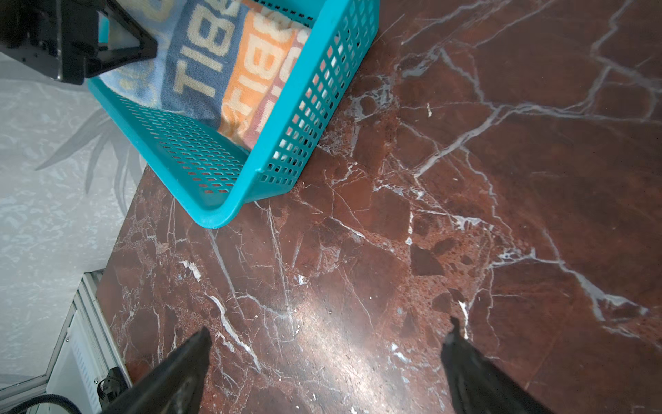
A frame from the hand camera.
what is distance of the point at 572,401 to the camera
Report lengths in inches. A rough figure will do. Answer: 6
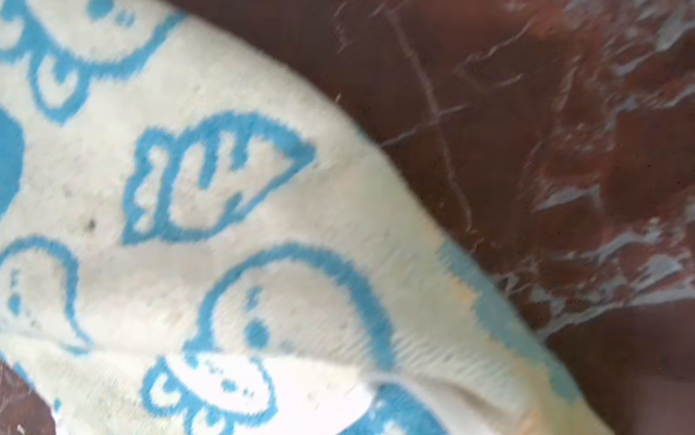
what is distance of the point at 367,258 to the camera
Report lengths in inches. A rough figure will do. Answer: 4
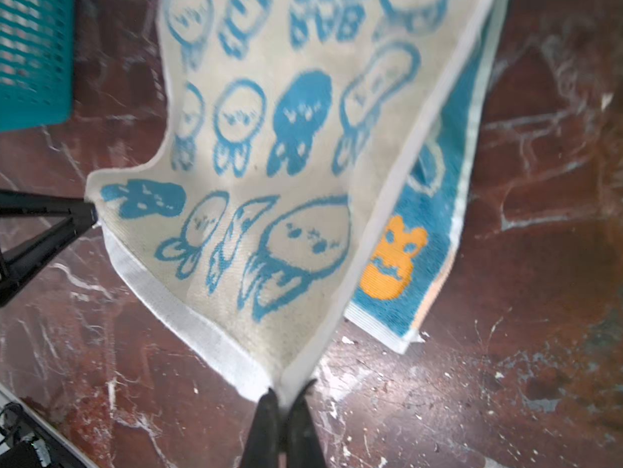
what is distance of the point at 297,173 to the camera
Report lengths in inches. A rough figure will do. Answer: 9
